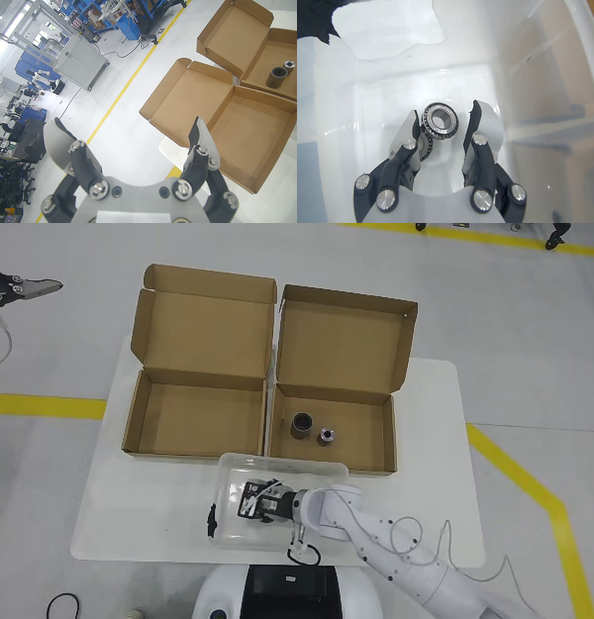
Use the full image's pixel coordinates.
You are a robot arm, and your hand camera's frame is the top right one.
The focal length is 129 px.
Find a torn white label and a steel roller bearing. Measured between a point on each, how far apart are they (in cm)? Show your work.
Torn white label: at (388, 27), depth ≈ 8.7 cm
Steel roller bearing: at (439, 121), depth ≈ 13.4 cm
Difference across the image ≈ 7.7 cm
Depth difference = 13.4 - 8.7 = 4.7 cm
Distance = √(difference across the image² + depth difference²) = √(7.7² + 4.7²) = 9.0 cm
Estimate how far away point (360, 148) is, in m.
0.14
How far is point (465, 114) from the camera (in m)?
0.15
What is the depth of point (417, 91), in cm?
15.1
